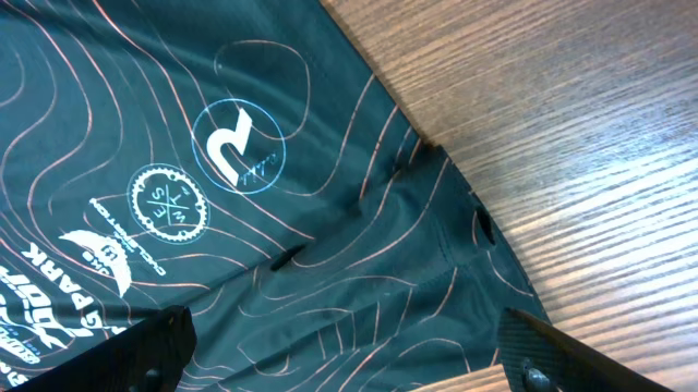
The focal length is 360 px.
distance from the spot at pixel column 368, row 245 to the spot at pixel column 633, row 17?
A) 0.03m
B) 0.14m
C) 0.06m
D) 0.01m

B

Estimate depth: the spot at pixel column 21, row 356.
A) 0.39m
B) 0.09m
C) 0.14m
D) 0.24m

D

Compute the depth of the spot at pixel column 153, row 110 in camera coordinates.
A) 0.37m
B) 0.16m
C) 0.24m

B

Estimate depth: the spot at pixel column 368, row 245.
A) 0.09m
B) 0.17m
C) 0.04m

B

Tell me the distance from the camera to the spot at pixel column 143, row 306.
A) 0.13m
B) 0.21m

B

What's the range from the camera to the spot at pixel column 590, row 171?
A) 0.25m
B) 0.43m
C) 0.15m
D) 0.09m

C

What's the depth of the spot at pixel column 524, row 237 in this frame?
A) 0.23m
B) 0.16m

B

